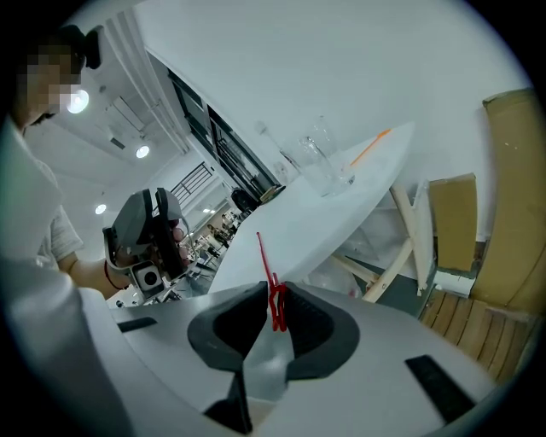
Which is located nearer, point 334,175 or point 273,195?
point 334,175

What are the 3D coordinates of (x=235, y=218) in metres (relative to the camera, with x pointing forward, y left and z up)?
(5.494, 1.745, 0.026)

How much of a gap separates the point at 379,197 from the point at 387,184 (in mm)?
25

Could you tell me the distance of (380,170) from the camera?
0.145 m

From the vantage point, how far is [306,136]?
0.142m

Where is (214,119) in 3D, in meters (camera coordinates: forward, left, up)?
(1.930, 1.128, 1.847)

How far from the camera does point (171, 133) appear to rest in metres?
3.479

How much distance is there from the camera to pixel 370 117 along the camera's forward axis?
364 mm

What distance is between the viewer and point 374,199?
0.118m

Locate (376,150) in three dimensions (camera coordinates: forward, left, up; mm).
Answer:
(212, -215, 144)

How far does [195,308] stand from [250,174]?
10.481 ft

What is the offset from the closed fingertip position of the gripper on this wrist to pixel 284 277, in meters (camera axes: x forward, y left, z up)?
(0.014, -0.016, -0.006)

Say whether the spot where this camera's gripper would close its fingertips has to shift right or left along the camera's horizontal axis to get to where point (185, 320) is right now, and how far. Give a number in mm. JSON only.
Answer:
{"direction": "left", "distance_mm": 40}

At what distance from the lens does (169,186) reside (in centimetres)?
475.9

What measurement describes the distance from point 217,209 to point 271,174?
427.7 cm

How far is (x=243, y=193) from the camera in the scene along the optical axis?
12.948 feet

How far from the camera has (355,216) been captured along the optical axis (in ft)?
0.391

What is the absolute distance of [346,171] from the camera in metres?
0.165

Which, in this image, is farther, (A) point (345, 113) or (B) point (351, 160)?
(A) point (345, 113)

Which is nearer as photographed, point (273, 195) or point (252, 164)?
point (273, 195)

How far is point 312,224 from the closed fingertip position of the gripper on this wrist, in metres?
0.097

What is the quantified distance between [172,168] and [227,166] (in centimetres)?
310.8

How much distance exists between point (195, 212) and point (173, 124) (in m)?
3.721

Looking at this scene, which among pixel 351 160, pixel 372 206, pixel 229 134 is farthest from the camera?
pixel 229 134

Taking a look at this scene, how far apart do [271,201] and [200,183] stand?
5.688m

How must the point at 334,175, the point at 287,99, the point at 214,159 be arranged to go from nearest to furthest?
1. the point at 334,175
2. the point at 287,99
3. the point at 214,159

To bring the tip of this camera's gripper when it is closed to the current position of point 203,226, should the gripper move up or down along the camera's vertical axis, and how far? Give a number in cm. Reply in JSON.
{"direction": "down", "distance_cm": 31.3}
